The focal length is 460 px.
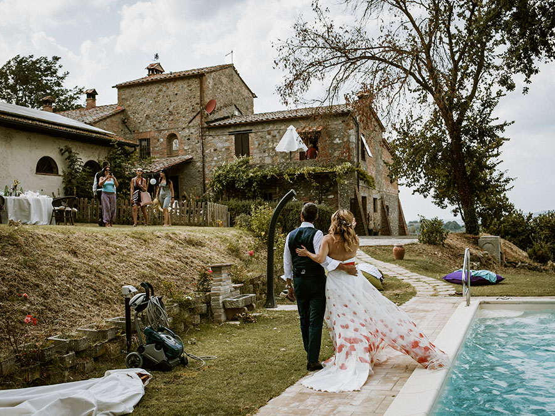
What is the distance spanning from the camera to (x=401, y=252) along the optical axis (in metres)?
15.2

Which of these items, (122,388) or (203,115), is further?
(203,115)

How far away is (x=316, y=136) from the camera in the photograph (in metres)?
24.8

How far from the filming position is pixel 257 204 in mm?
20965

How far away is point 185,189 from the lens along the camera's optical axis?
2695cm

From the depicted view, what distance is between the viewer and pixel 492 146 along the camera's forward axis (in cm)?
2334

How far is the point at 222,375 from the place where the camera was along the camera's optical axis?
16.0ft

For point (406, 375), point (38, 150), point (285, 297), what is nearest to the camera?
point (406, 375)

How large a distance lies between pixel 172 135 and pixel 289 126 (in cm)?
727

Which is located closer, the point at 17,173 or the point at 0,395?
the point at 0,395

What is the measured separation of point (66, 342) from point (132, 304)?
75cm

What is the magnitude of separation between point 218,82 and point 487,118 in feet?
49.5

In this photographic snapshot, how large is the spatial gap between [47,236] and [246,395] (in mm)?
5380

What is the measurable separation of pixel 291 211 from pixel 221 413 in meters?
14.9

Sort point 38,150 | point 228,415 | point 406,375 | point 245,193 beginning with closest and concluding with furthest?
point 228,415 → point 406,375 → point 38,150 → point 245,193

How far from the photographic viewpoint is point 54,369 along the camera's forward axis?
15.7 ft

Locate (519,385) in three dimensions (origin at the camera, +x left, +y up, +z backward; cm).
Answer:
(-272, -201, -514)

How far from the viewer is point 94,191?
43.1ft

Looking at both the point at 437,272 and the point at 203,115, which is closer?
the point at 437,272

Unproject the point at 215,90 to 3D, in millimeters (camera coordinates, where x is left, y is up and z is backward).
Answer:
(3667, 6908, -27251)

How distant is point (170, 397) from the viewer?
424 centimetres

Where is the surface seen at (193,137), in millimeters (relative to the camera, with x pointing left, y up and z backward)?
(4879, 4090, -26874)

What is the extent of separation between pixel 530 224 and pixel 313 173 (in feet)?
35.5
